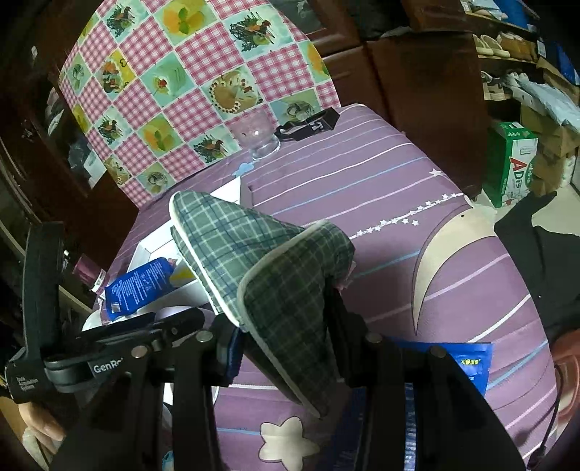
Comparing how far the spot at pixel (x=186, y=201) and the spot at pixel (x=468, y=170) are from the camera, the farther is the spot at pixel (x=468, y=170).
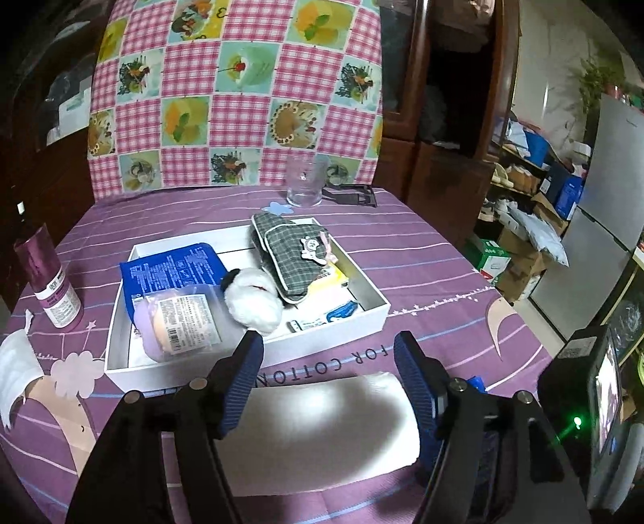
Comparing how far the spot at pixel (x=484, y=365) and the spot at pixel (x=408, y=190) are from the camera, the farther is the spot at pixel (x=408, y=190).
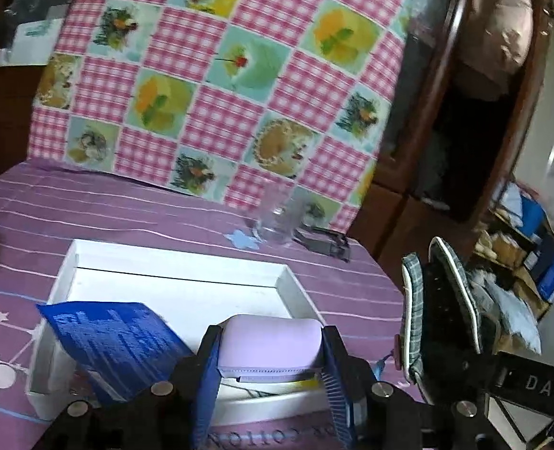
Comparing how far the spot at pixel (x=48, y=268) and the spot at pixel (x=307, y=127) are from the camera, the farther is the spot at pixel (x=307, y=127).
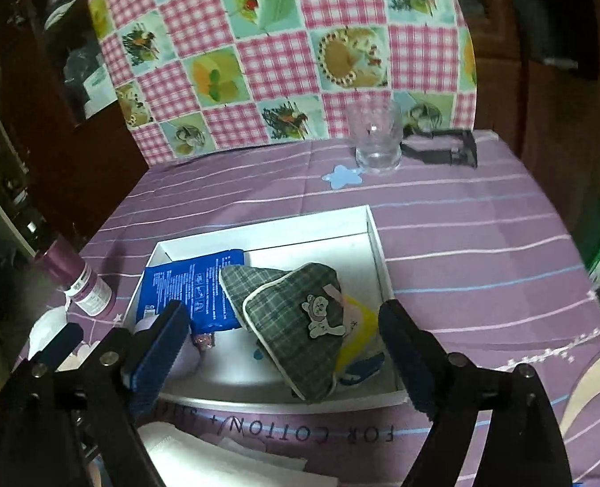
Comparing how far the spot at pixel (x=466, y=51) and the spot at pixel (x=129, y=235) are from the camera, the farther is the spot at pixel (x=129, y=235).
